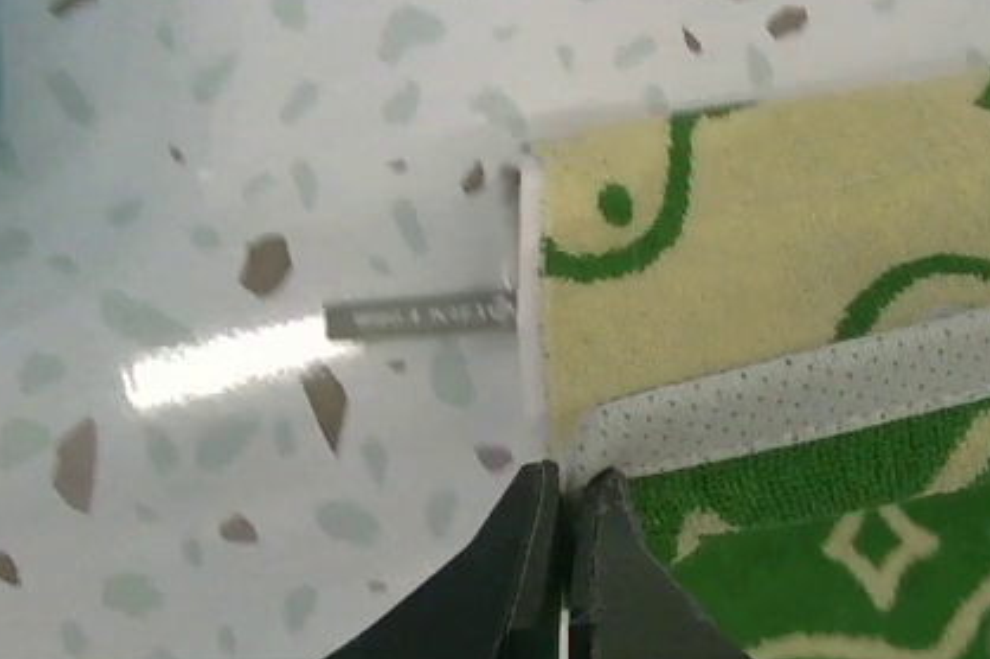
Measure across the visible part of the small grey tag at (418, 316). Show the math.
Physical size ≈ 5.7 cm
Edge pixels: (325, 322), (514, 311)
Size in the image = √((514 - 325)² + (322 - 311)²) = 189 px
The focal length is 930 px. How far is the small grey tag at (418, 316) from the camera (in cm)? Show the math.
Depth = focal length × physical size / size in the image = 930 × 5.7 / 189 = 28.0 cm
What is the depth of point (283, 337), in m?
0.28
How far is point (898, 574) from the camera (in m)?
0.29
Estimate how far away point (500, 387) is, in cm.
28.2
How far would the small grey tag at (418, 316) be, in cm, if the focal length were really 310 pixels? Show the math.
Depth = focal length × physical size / size in the image = 310 × 5.7 / 189 = 9.3 cm
